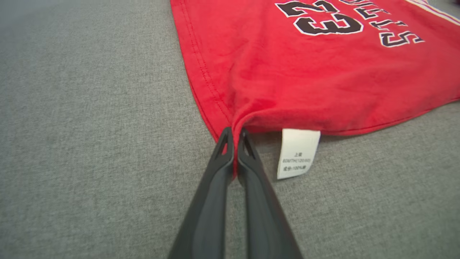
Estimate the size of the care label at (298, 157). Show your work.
True size ≈ 3.1 cm
Opposite edges: (296, 176), (301, 130)
Size in the image = √((301 - 296)² + (176 - 130)²) = 46 px
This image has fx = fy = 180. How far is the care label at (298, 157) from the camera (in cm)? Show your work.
Depth = focal length × true size / size in the image = 180 × 3.1 / 46 = 12.1 cm
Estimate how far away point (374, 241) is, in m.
0.098
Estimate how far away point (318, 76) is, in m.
0.157
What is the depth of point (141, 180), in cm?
10.9
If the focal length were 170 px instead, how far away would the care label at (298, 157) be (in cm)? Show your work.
Depth = focal length × true size / size in the image = 170 × 3.1 / 46 = 11.5 cm
